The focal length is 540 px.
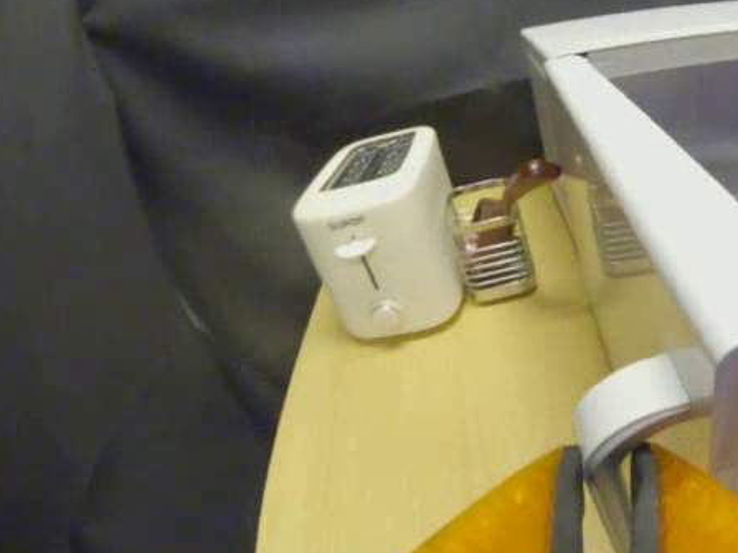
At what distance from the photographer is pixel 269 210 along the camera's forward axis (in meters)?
0.89

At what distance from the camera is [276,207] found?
0.89 metres

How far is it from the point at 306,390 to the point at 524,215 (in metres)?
0.40

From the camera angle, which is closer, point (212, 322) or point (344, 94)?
point (344, 94)

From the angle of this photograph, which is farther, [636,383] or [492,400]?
[492,400]

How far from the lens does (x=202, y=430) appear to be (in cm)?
81.3

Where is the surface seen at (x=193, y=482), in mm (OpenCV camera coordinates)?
(-307, 351, 737)

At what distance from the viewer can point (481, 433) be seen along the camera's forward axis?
0.41m

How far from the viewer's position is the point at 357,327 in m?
0.56

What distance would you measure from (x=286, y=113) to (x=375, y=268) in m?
0.42

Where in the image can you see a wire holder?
(496,238)

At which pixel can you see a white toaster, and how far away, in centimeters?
(375, 230), 48.4 centimeters

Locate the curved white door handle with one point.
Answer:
(629, 405)

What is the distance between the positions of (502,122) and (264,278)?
52.1 cm

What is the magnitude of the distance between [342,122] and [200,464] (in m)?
0.64

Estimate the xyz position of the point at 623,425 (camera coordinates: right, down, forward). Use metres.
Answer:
(0.062, 0.046, 0.122)

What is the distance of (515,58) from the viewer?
2.328 feet

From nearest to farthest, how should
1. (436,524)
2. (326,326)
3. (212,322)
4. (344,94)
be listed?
(436,524)
(326,326)
(344,94)
(212,322)

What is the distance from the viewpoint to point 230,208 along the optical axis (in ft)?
2.95

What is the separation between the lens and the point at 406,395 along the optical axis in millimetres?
479
